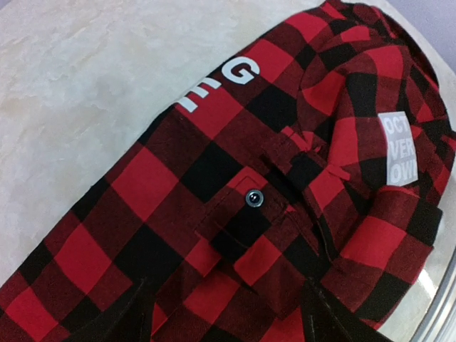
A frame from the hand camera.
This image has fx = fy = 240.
[request] What translation, sideways and vertical only, points the jaws at the dark round button seen at 254,199 (cm)? Use a full sentence.
[reply] To aim the arm at the dark round button seen at 254,199, jog it 1.8 cm to the right and 0.0 cm up.
[request] What translation, sideways and vertical only, points the jaws at the plaid cloth seen at 282,122 (cm)? Use a full sentence.
[reply] To aim the arm at the plaid cloth seen at 282,122, jog it 4.4 cm to the right and 4.0 cm up.
[request] how far away is the dark round button seen at 254,199 from the camera in this shot
I need it in cm. Use a full sentence.
[reply] The dark round button seen at 254,199 has a depth from the camera of 16.0 cm.
[request] How far in front of the end effector tip, along its axis, is the plaid cloth seen at 282,122 (cm)? Use a full sentence.
[reply] Projected onto the approach axis, the distance from the fingertips to the plaid cloth seen at 282,122 comes to 12.4 cm.
